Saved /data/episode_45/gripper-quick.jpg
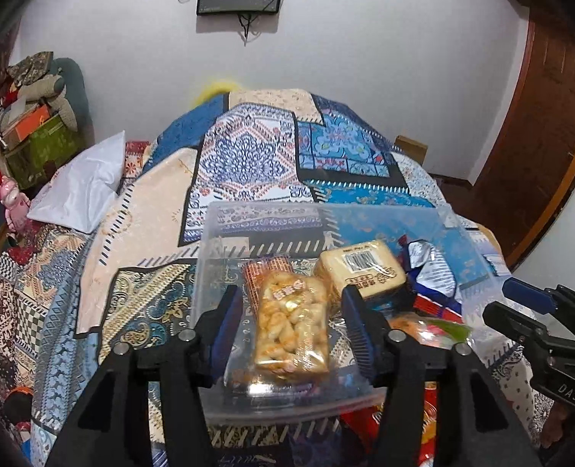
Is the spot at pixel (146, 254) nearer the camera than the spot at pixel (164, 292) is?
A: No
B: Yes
A
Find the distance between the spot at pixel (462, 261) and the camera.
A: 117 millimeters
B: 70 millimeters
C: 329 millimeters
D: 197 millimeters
D
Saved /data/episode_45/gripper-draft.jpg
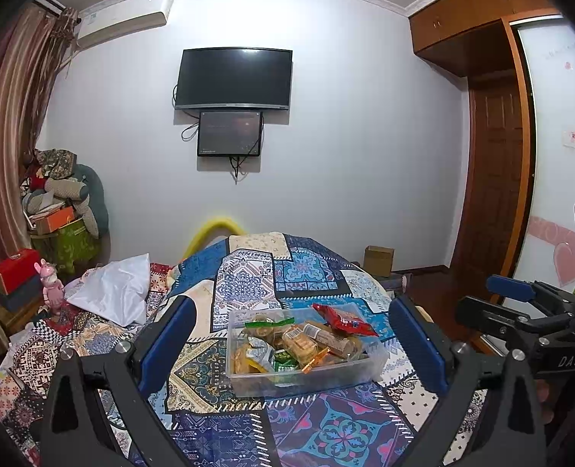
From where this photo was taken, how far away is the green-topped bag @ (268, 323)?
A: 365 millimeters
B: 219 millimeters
A
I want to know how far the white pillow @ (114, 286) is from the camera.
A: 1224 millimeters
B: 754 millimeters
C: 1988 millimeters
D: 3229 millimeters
B
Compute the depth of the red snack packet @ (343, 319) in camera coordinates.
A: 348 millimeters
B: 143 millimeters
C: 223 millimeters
A
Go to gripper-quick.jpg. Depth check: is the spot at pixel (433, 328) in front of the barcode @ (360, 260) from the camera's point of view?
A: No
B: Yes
B
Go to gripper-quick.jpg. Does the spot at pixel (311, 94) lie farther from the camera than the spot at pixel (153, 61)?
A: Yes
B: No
B
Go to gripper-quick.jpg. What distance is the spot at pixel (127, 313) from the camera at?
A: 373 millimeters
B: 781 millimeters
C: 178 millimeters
C
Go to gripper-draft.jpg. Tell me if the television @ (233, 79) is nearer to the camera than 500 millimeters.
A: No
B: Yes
A
